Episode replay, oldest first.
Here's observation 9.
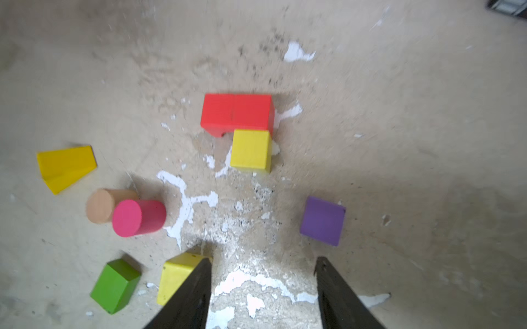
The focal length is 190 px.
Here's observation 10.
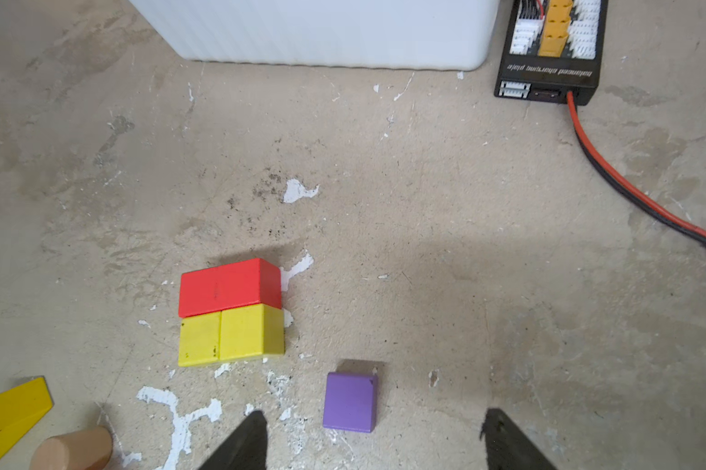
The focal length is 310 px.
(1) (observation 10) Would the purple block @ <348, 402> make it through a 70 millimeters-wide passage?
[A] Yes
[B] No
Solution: [A]
